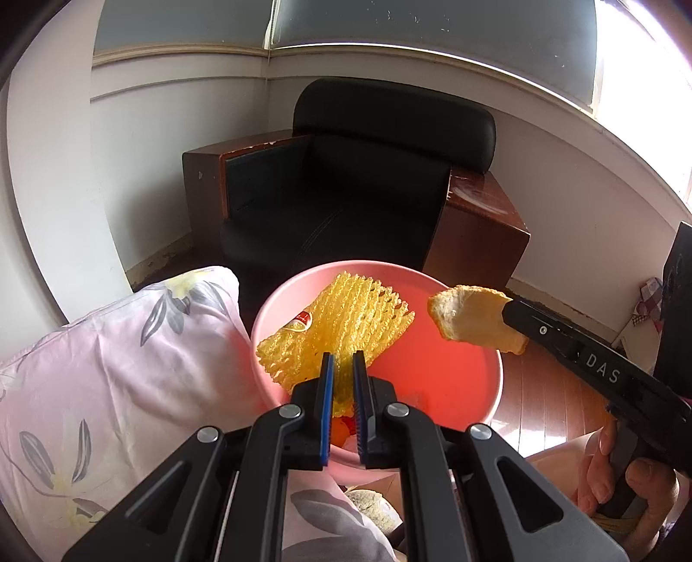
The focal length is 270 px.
distance between point x=238, y=135 and the black armchair at x=358, y=182 (mm) ... 764
measured distance the pink bin at x=454, y=381 to point x=273, y=197 (mm) ... 764
the black armchair at x=358, y=182 depth from viewpoint (mm) ... 901
dist point x=572, y=303 to point x=318, y=435 (mm) ... 1596
estimated depth of point x=238, y=135 (mm) ... 1124
the pink bin at x=454, y=381/point x=572, y=303 farther from lens ... point x=572, y=303
distance camera to point x=464, y=257 (mm) ... 475
